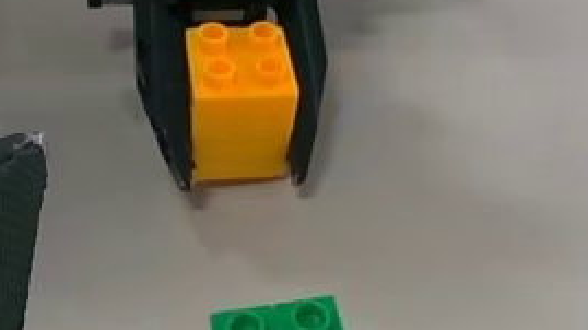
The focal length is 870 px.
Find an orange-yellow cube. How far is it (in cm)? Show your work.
Location: (241, 66)
Edges: (240, 29), (248, 178)
Apparent size = √((248 − 240)² + (178 − 29)²) = 149 px
Real size ≈ 4.6 cm
Distance = focal length × real size ÷ apparent size = 870 × 4.6 ÷ 149 = 26.9 cm
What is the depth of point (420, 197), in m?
0.268
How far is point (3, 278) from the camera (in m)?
0.085
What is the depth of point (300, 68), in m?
0.272
